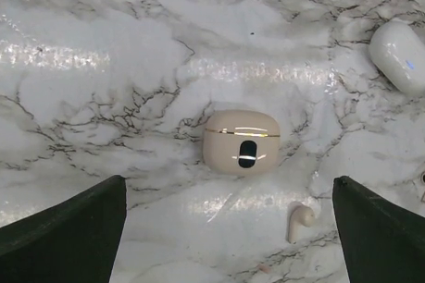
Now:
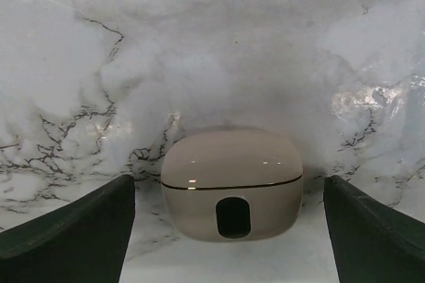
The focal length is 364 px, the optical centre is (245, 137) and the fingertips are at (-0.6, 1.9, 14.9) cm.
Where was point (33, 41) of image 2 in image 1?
[144, 45]
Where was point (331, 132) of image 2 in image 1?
[288, 123]
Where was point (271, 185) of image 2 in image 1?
[270, 136]
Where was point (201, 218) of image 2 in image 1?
[230, 152]
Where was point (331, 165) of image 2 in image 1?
[286, 142]
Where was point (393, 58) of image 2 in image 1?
[316, 90]
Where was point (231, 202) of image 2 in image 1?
[248, 143]
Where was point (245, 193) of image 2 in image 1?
[256, 139]
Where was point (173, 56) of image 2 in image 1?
[217, 69]
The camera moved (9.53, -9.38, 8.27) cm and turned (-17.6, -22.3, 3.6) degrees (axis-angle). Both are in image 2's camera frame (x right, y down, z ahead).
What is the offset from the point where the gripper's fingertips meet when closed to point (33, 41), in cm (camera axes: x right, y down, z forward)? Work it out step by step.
Same point in image 1: (144, 45)
Lens distortion: small
Corrected for the turn = (144, 45) rotated by (17.6, 22.3, -3.6) degrees = (276, -81)
Parallax in x = 276 − 33 = 243 px
Pixels from centre = 276 − 245 = 31 px
Depth = (focal length × move right − pixels from centre × move ahead) ÷ parallax = (364 × 9.53 − 31 × 8.27) ÷ 243 = (3468.92 − 256.37) ÷ 243 = 3212.55 ÷ 243 = 13.2 cm
Right of the camera = (x − centre x) × depth ÷ focal length = (33 − 245) × 13.2 ÷ 364 = -7.7 cm
Down from the camera = (y − centre y) × depth ÷ focal length = (41 − 137) × 13.2 ÷ 364 = -3.5 cm
Offset = (right, down, depth) − fingertips = (-7.7, -3.5, 13.2) − (-0.6, 1.9, 14.9) = (-7.1, -5.4, -1.7) cm
If I closed now, would that point be between the fingertips? no
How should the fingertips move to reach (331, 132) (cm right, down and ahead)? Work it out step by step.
Same point in image 1: (288, 123)
Lens distortion: small
Corrected for the turn = (288, 123) rotated by (17.6, 22.3, -3.6) degrees = (452, -15)
Parallax in y = -15 − 132 = -147 px
Pixels from centre = -15 − 137 = -152 px
Depth = (focal length × move down − pixels from centre × move ahead) ÷ parallax = (364 × (-9.38) − (-152) × 8.27) ÷ (-147) = (-3414.32 − (-1257.04)) ÷ (-147) = -2157.28 ÷ (-147) = 14.7 cm
Right of the camera = (x − centre x) × depth ÷ focal length = (331 − 245) × 14.7 ÷ 364 = 3.5 cm
Down from the camera = (y − centre y) × depth ÷ focal length = (132 − 137) × 14.7 ÷ 364 = -0.2 cm
Offset = (right, down, depth) − fingertips = (3.5, -0.2, 14.7) − (-0.6, 1.9, 14.9) = (4.1, -2.1, -0.2) cm
If I closed now, would that point be between the fingertips? maybe
